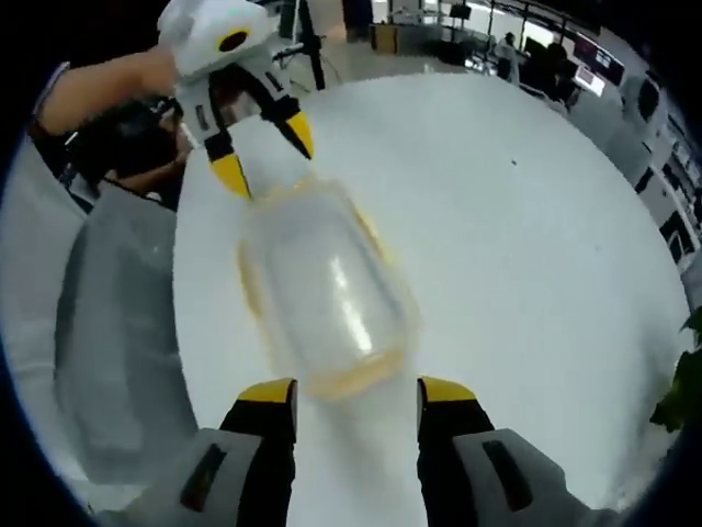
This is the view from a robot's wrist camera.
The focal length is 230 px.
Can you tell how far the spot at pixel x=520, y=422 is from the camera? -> Around 152 millimetres.
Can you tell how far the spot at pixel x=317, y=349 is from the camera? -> Around 216 millimetres.
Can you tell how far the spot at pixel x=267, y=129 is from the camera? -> Around 428 millimetres.
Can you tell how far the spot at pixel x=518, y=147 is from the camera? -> Around 338 millimetres.
